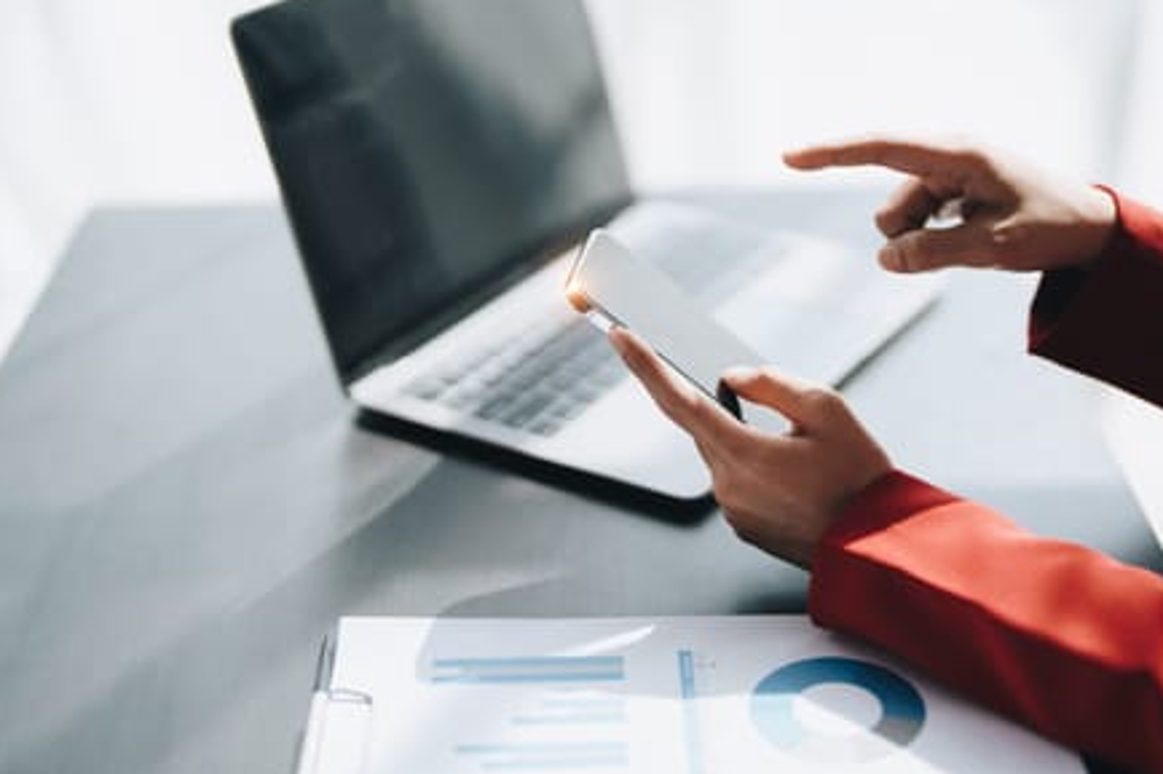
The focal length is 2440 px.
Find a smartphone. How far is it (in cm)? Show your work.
Location: (657, 314)
Edge pixels: (577, 255), (743, 413)
Span in the image = √((743 - 577)² + (413 - 255)²) = 229 px
Real span ≈ 10.8 cm
Depth = focal length × real span / span in the image = 2440 × 10.8 / 229 = 115.1 cm
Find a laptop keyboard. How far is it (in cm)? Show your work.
Location: (580, 349)
Edge pixels: (456, 411), (770, 234)
Span in the image = √((770 - 456)² + (411 - 234)²) = 360 px
Real span ≈ 18.8 cm
Depth = focal length × real span / span in the image = 2440 × 18.8 / 360 = 127.4 cm
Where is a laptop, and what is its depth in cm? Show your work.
Location: (505, 207)
Edge pixels: (258, 9), (842, 378)
Span in the image = √((842 - 258)² + (378 - 9)²) = 691 px
Real span ≈ 36.7 cm
Depth = focal length × real span / span in the image = 2440 × 36.7 / 691 = 129.6 cm
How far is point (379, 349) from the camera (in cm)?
126.3
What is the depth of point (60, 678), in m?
1.08
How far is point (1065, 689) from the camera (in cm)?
102.4
